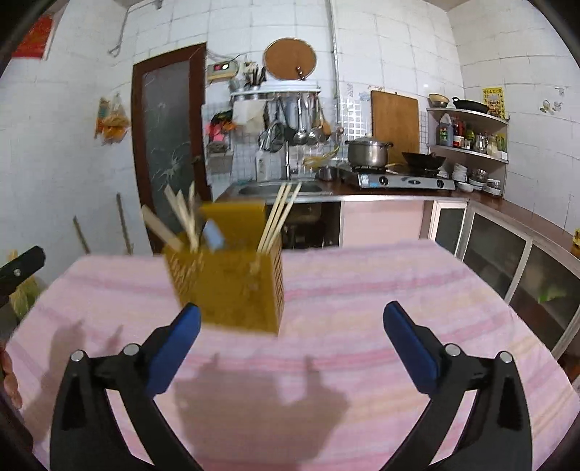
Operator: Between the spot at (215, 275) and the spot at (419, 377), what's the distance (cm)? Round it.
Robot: ~25 cm
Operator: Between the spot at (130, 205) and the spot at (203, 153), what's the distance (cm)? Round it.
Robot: ~81 cm
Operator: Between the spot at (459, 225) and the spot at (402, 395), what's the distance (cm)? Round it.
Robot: ~143 cm
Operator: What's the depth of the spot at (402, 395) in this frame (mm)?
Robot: ~177 mm
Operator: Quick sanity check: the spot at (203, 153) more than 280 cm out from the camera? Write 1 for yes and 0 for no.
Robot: 0
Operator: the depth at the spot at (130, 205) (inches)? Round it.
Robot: ~60 in
